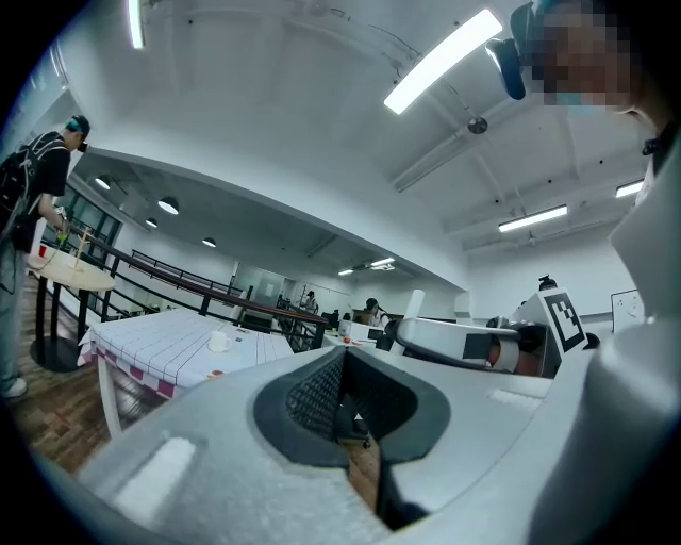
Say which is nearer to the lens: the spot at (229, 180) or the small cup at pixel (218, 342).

small cup at pixel (218, 342)

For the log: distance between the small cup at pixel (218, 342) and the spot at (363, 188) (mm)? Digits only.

2456

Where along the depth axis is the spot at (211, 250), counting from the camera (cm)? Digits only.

448.3

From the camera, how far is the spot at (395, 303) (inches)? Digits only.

197.8

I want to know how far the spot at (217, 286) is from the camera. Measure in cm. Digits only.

457.2

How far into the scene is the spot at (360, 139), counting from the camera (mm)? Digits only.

2037

